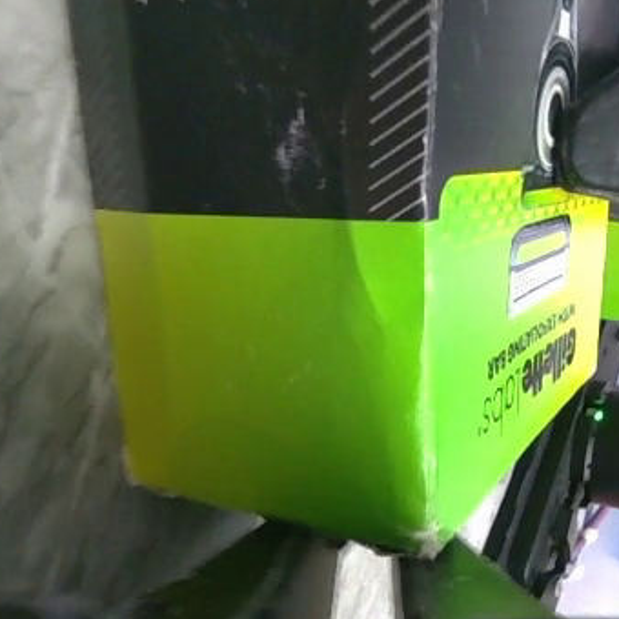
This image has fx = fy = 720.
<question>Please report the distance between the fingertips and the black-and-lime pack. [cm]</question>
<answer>7.1 cm</answer>
